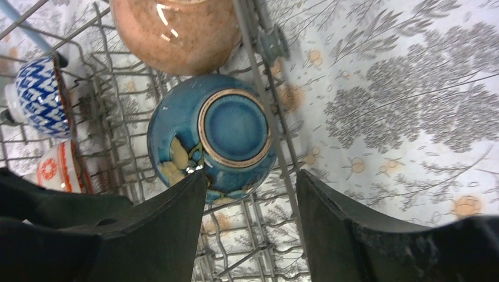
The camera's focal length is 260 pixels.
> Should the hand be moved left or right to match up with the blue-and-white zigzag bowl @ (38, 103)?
left
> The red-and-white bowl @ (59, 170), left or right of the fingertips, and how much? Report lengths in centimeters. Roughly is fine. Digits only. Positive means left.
22
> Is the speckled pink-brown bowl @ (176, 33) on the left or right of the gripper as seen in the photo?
left
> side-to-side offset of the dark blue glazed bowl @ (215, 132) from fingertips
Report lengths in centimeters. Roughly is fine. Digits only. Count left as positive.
3
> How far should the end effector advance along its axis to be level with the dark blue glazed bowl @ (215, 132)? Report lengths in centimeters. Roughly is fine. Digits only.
4
